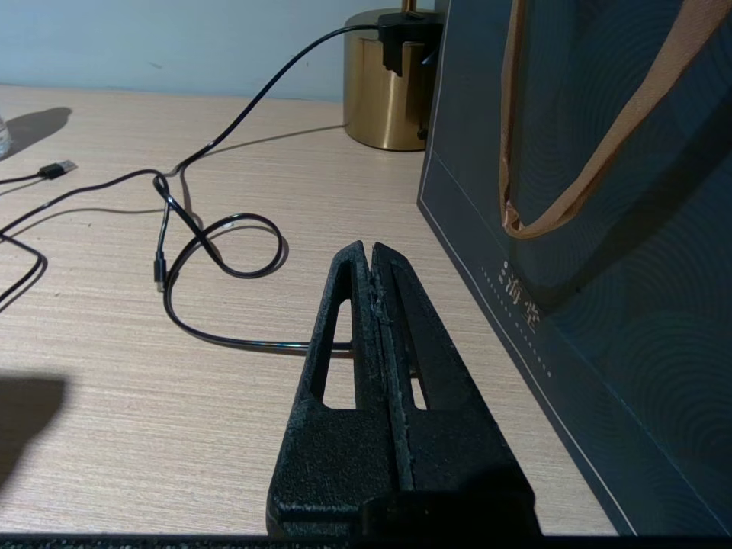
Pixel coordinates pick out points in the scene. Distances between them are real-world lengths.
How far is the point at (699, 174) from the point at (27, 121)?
~59.3 cm
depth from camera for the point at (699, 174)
~15.9 cm
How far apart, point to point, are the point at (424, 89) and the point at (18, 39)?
~47.8 cm
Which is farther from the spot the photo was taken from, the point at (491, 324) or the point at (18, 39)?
the point at (18, 39)
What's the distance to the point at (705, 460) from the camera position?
~17.4 cm
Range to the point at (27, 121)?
~49.9 cm
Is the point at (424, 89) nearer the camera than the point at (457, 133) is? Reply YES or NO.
NO
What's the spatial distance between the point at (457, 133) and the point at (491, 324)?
~12.2 cm
